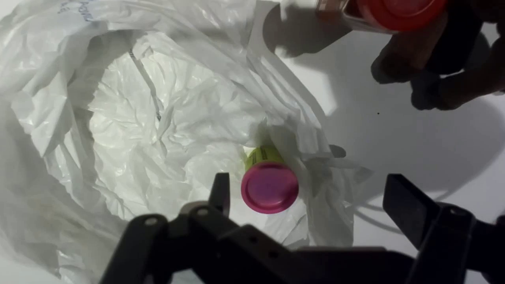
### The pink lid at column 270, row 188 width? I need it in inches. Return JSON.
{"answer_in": 1.9}

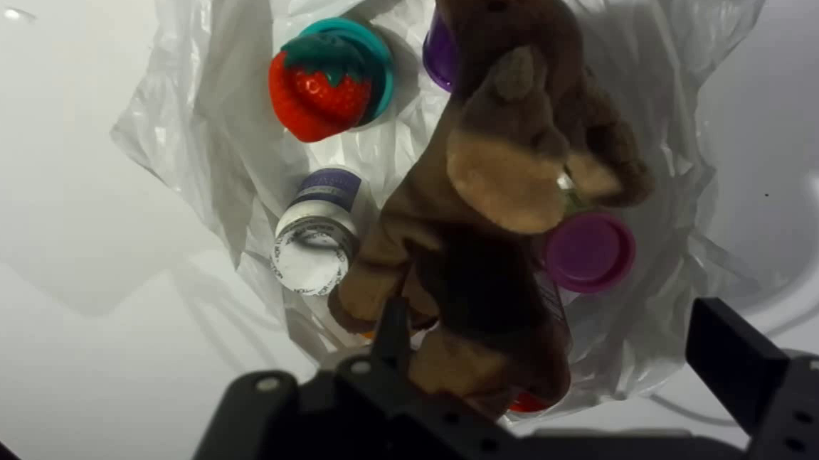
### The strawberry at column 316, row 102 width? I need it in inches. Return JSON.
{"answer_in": 1.6}

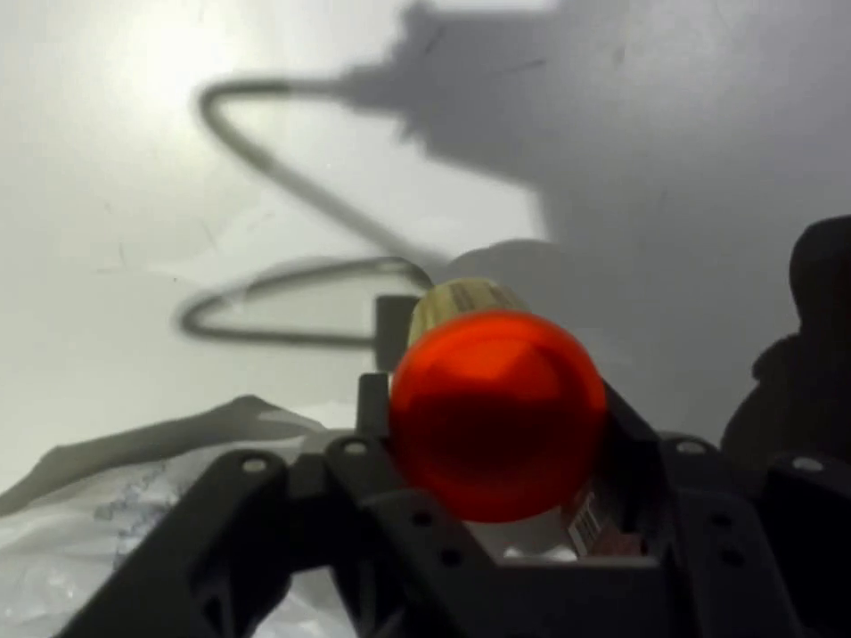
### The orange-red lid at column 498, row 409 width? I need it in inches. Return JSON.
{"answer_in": 1.9}

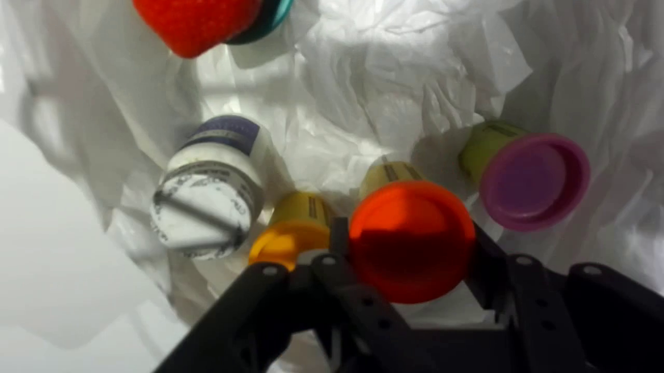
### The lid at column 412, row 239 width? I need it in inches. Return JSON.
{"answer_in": 1.9}

